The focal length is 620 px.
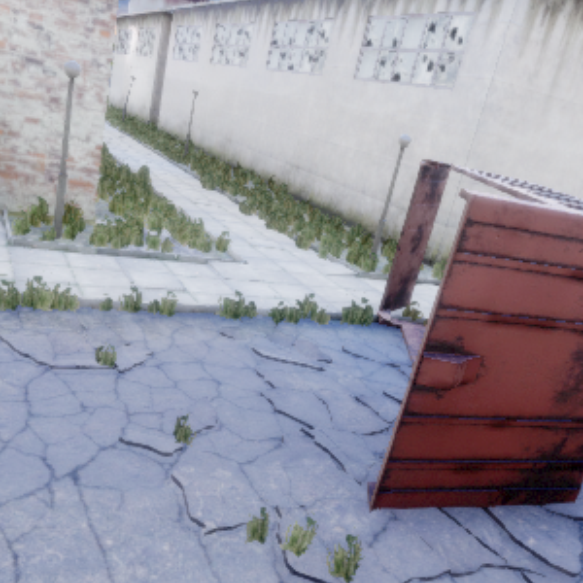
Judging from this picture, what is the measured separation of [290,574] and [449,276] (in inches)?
110

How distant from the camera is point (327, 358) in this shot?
958 cm

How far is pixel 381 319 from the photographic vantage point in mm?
12033

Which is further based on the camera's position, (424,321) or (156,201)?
(156,201)

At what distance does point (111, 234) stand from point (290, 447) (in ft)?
27.0

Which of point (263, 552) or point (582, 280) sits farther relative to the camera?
point (582, 280)

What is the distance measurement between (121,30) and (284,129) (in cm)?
3787

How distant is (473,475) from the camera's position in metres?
6.31

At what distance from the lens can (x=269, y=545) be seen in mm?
5201

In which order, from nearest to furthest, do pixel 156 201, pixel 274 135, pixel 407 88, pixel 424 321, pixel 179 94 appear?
pixel 424 321, pixel 156 201, pixel 407 88, pixel 274 135, pixel 179 94

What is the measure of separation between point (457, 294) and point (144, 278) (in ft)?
24.2

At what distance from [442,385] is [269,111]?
84.1 ft

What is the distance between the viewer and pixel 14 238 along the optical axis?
11.8m

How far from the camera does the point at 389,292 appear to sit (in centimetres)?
1241

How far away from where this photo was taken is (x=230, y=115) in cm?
3356

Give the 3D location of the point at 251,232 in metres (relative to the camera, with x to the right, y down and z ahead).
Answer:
(-1.19, -1.65, 18.05)

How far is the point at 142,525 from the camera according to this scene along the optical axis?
506 cm

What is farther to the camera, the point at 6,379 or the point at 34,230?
the point at 34,230

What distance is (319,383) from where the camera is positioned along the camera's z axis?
28.7ft

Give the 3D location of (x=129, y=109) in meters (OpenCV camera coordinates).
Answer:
(-13.97, -15.31, 53.70)

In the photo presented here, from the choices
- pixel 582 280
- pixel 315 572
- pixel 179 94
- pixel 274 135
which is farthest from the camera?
pixel 179 94

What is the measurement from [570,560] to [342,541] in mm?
2233

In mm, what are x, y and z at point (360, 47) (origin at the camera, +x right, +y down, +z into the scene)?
(2391, -8611, 23127)
